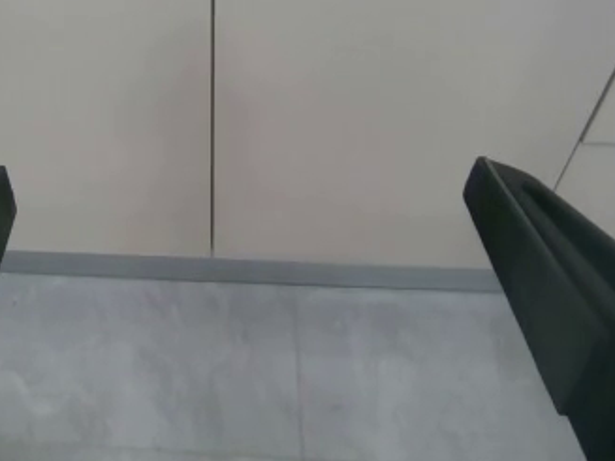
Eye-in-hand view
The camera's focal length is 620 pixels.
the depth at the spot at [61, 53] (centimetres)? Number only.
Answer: 63.5
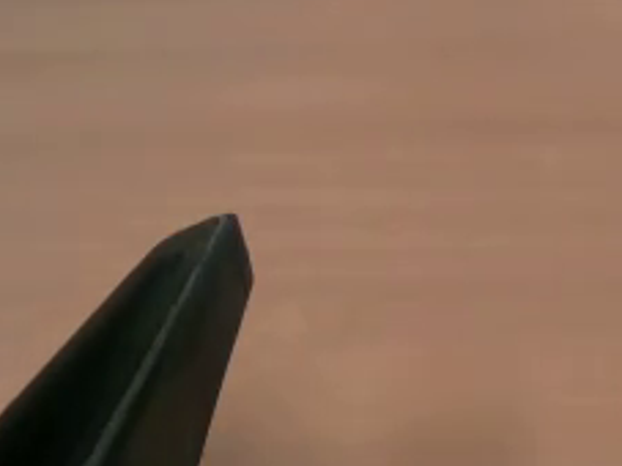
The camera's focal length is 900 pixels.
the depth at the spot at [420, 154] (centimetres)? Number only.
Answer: 56.4
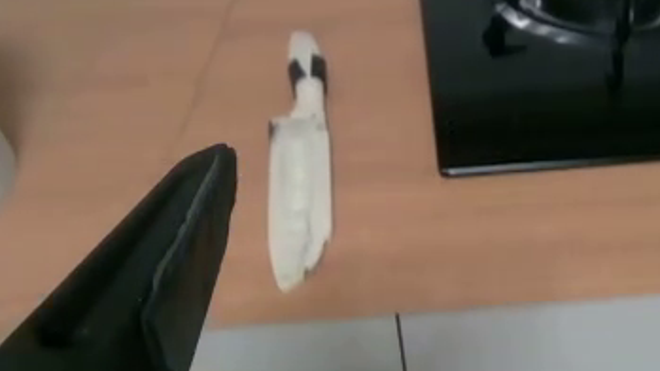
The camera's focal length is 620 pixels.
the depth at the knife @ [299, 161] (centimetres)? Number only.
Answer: 44.3
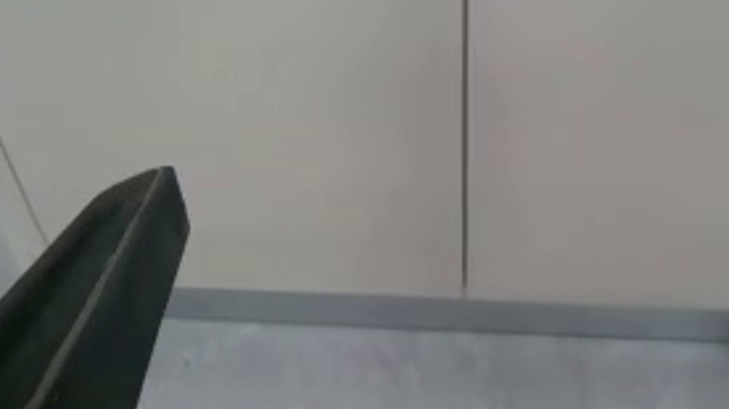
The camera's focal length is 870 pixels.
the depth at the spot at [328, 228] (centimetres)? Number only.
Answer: 85.2
